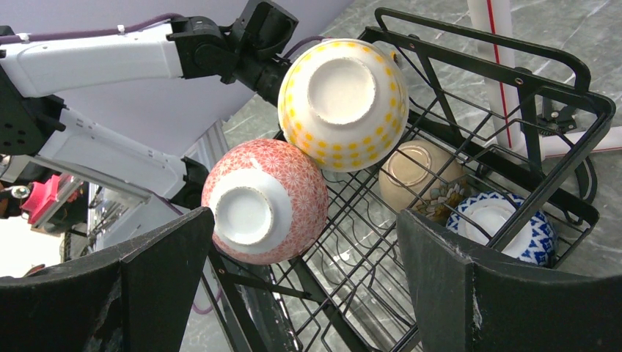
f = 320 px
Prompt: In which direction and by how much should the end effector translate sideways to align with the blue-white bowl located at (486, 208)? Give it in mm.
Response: 187 to the right

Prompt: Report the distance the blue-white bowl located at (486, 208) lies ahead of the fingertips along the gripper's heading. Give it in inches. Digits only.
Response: 4.3

